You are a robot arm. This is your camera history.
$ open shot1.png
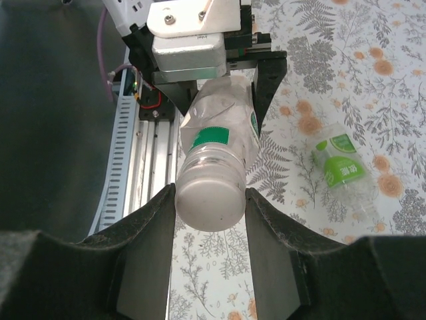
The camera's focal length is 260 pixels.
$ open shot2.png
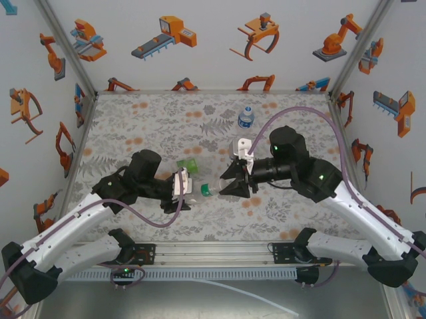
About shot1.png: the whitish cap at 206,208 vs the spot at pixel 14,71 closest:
The whitish cap at 206,208.
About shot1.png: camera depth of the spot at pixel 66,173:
48.6 cm.
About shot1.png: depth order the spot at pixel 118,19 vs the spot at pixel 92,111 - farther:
The spot at pixel 92,111.
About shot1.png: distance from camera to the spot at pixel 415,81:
53.5 cm.
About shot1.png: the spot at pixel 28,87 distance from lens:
56.3 cm.
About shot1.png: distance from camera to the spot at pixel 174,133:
50.9 cm.
